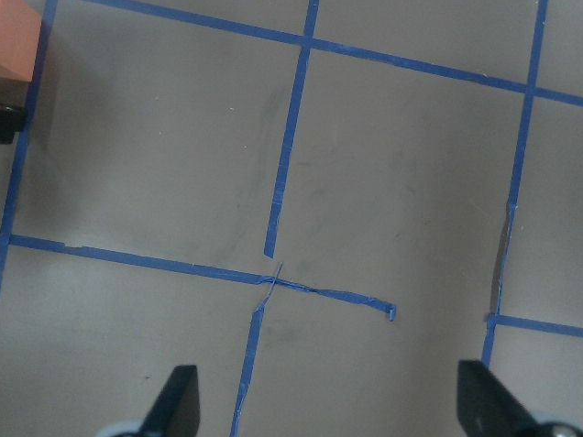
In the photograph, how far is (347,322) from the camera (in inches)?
16.81

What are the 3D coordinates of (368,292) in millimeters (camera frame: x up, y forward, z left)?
(-75, 429, -77)

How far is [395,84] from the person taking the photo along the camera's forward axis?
1.411ft

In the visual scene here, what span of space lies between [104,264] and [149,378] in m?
0.118

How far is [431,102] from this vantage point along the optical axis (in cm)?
43.3

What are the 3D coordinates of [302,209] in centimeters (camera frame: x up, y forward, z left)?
(0.9, 42.3, -1.0)

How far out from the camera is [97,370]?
406mm

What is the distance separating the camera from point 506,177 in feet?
1.445

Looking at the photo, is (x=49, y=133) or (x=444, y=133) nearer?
(x=49, y=133)

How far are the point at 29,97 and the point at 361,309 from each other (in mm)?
377

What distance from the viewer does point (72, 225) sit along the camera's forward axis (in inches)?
15.86

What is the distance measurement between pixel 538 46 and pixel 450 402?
0.382 meters

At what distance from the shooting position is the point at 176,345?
0.412 metres

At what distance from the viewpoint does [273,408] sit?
42.1 centimetres

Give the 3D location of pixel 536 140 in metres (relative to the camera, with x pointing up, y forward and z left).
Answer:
(0.081, 0.443, -0.256)

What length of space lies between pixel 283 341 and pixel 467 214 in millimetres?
227

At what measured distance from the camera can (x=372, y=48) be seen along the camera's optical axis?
0.428m

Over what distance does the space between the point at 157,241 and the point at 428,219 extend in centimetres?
27.0

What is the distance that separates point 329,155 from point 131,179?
0.633ft
